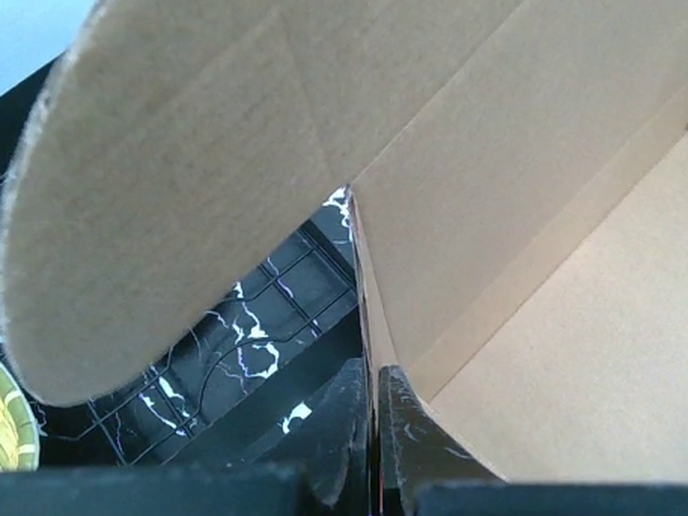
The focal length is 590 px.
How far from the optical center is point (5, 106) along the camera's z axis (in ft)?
1.342

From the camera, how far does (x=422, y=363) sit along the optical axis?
0.860 feet

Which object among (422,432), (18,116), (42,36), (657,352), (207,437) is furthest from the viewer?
(42,36)

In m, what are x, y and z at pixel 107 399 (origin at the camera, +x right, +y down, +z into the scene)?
(-0.146, 0.088, 0.368)

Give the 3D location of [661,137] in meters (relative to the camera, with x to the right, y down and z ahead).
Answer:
(0.178, -0.068, 0.320)

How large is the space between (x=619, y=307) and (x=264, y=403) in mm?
199

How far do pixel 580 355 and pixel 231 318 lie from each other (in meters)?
0.210

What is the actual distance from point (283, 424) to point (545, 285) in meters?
0.169

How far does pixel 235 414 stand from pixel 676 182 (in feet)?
0.927

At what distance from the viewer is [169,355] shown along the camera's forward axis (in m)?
0.369

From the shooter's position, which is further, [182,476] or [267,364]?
[267,364]

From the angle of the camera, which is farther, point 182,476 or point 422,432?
point 422,432

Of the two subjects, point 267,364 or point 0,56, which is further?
point 0,56

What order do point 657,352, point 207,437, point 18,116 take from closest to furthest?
point 207,437 → point 657,352 → point 18,116

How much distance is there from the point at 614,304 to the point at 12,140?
411 mm

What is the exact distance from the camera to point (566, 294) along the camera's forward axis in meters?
0.321

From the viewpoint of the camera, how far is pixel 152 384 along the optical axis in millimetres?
365

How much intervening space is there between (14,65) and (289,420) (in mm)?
333

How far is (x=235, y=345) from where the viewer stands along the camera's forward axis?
364 mm

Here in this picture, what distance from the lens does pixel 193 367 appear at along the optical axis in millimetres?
364

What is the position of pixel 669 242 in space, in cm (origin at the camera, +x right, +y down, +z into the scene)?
(18.6, -0.9, 32.4)

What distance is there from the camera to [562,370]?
30.8 cm

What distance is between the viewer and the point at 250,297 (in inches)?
14.85
